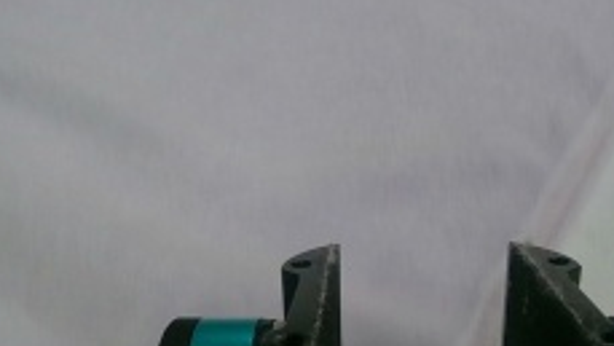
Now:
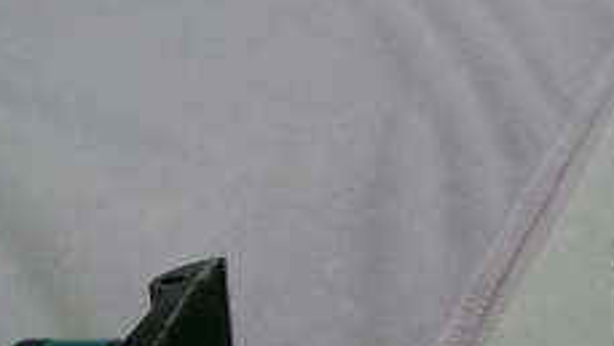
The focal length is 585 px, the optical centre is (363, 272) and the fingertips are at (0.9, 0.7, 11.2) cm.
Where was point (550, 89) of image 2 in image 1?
[575, 71]
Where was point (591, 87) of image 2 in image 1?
out of view
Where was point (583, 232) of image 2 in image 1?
[595, 248]
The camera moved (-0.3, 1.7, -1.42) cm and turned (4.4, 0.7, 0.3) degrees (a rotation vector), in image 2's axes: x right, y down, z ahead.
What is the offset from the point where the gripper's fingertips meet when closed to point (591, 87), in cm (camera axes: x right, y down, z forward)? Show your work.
In image 1: out of view, so can't triangulate
Depth by eye ≈ 21.9 cm
Right of the camera = (x - centre x) · depth / focal length = (591 - 363) · 21.9 / 585 = 8.5 cm
Down from the camera = (y - centre y) · depth / focal length = (87 - 272) · 21.9 / 585 = -6.9 cm
From the fingertips = (right, down, depth) - fingertips = (8.5, -6.9, 21.9) - (0.9, 0.7, 11.2) = (7.6, -7.6, 10.7) cm
Between the fingers? no
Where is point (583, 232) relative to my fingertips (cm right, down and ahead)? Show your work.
In image 1: (595, 248)
Lens distortion: small
Without the rotation = (595, 248) rotated by (-4.4, -0.7, -0.3) degrees = (587, 292)
Parallax in y = 292 - 232 = 60 px
Pixels from centre = 292 - 272 = 20 px
Depth = (focal length · move down - pixels from centre · move ahead) / parallax = (585 · 1.7 - 20 · (-1.42)) / 60 = (994.5 - (-28.4)) / 60 = 1022.9 / 60 = 17.0 cm
Right of the camera = (x - centre x) · depth / focal length = (583 - 363) · 17.0 / 585 = 6.4 cm
Down from the camera = (y - centre y) · depth / focal length = (232 - 272) · 17.0 / 585 = -1.2 cm
From the fingertips = (right, down, depth) - fingertips = (6.4, -1.2, 17.0) - (0.9, 0.7, 11.2) = (5.5, -1.9, 5.8) cm
Between the fingers? no
